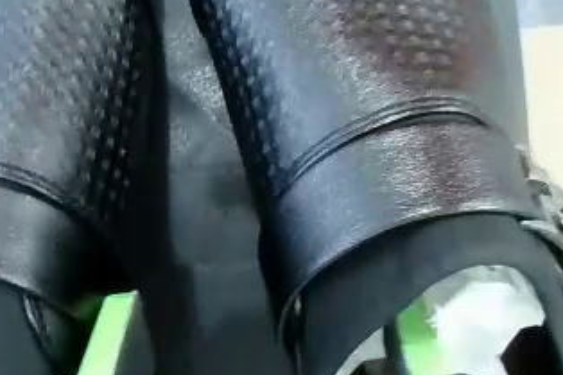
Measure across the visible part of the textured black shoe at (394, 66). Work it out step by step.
True span ≈ 7.3 cm
Endpoints: (229, 111), (496, 40)
Apparent span = sqrt((496 - 229)^2 + (111 - 40)^2) = 276 px
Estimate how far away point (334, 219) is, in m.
0.135
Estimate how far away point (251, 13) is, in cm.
16.6
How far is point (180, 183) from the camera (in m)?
0.224
